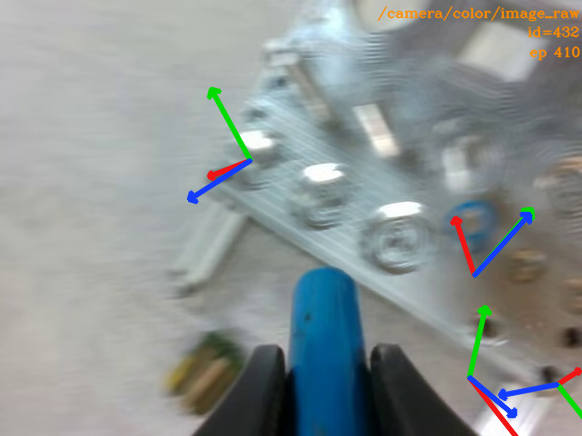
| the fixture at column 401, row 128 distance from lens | 0.324 m. |
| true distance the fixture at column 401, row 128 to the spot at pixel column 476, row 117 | 0.042 m. |
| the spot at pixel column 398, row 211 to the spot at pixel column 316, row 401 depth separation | 0.221 m. |
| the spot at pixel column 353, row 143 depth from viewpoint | 0.334 m. |
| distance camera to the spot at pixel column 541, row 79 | 0.303 m. |
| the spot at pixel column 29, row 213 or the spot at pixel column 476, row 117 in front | The spot at pixel column 476, row 117. |
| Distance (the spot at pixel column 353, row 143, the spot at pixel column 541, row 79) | 0.108 m. |
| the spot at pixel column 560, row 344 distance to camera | 0.276 m. |
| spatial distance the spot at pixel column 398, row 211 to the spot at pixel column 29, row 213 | 0.325 m. |
